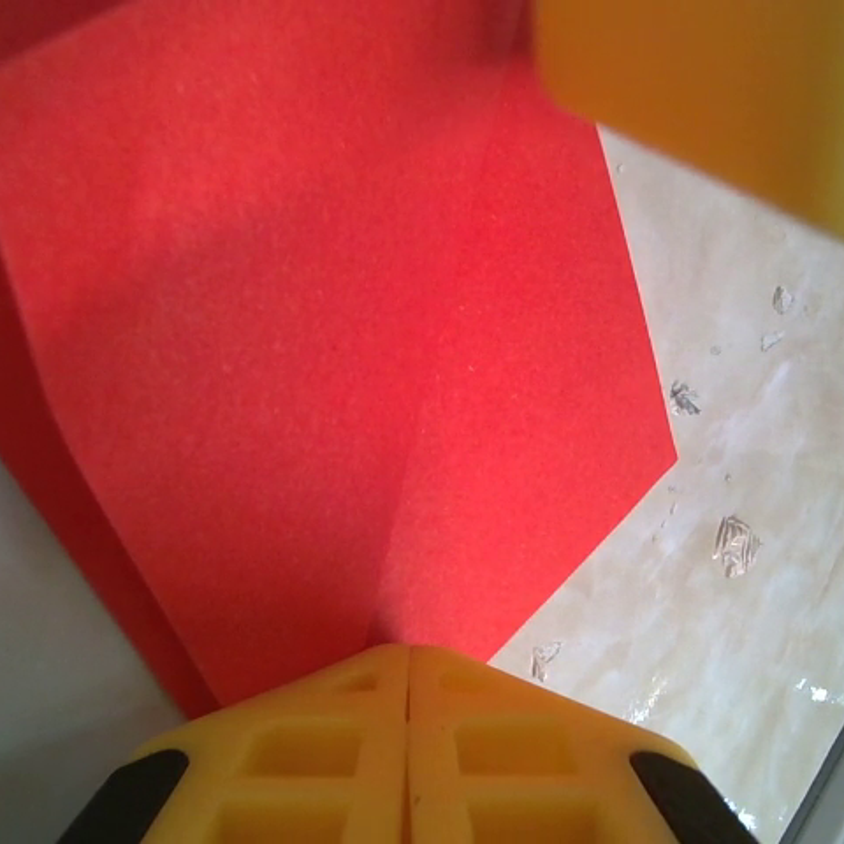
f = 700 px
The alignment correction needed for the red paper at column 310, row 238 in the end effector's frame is one centimetre to the left and six centimetres up.
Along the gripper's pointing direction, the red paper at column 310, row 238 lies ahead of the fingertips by one centimetre.
